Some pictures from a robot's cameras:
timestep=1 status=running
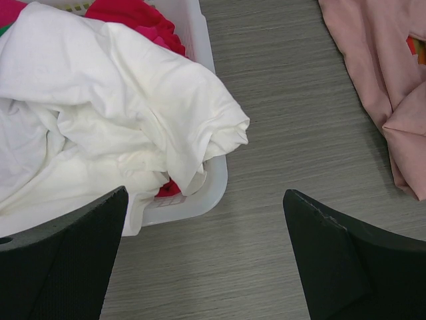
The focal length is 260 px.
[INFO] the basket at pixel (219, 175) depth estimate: 24cm
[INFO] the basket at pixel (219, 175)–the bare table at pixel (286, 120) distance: 17cm
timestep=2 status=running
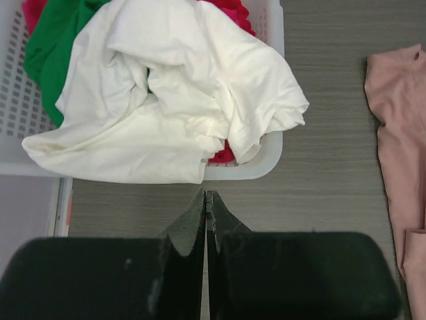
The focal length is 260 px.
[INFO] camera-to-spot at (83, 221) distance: 37cm
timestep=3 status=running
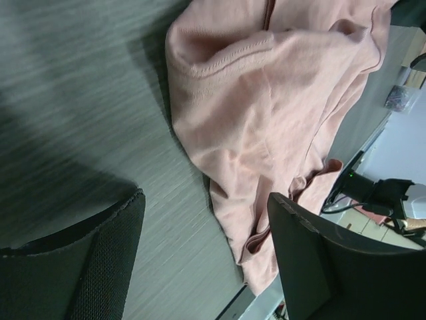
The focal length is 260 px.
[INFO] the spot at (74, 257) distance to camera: 7cm
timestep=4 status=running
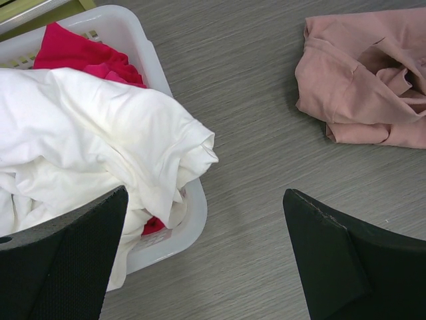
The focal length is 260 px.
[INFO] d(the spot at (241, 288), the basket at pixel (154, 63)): 26cm
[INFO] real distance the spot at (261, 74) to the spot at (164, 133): 20cm
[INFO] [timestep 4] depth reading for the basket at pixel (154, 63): 25cm
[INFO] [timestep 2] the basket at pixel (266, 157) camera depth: 27cm
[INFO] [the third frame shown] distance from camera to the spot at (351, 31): 16cm
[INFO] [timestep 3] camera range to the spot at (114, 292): 10cm
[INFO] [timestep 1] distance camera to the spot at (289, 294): 32cm
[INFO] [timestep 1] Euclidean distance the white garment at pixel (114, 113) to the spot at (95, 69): 4cm
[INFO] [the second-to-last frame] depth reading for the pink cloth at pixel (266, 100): 15cm
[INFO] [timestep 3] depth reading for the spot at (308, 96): 18cm
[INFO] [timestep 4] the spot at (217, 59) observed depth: 37cm
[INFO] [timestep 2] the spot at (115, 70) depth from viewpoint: 27cm
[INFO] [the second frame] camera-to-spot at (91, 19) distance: 27cm
